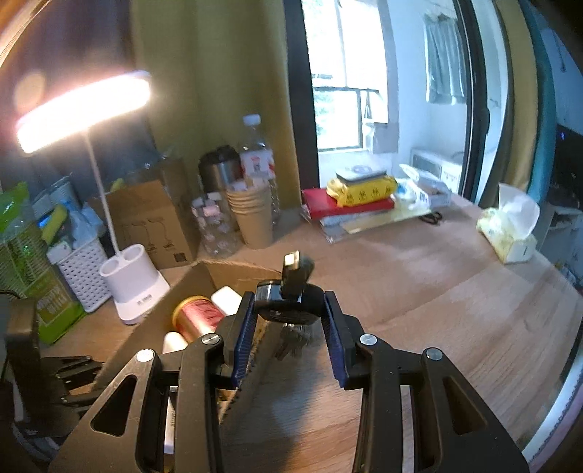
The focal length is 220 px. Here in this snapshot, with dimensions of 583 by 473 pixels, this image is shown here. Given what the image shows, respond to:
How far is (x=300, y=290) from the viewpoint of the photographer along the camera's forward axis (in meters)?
0.10

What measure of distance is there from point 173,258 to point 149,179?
0.492 feet

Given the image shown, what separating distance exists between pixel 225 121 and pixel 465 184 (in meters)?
1.04

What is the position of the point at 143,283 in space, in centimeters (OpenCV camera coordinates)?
(-23.5, 7.5, 30.5)

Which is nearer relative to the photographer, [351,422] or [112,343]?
[351,422]

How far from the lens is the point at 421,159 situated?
1946mm

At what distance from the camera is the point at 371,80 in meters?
1.73

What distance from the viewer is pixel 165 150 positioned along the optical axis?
1.222ft

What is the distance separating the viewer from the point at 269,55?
308 mm

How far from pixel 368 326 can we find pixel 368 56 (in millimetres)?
2413

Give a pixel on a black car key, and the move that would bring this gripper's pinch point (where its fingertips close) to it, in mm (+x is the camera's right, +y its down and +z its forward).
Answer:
(288, 302), offset (-1, -6, -25)

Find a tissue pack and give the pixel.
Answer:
(510, 233)

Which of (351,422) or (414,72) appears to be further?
(414,72)

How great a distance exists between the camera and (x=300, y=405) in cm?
17.3

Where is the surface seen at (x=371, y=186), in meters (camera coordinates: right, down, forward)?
(0.161, -0.100, 0.407)

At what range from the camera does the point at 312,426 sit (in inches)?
5.99

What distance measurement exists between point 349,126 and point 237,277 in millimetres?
2213

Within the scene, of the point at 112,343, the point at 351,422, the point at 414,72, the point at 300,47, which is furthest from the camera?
the point at 414,72

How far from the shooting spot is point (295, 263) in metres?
0.10
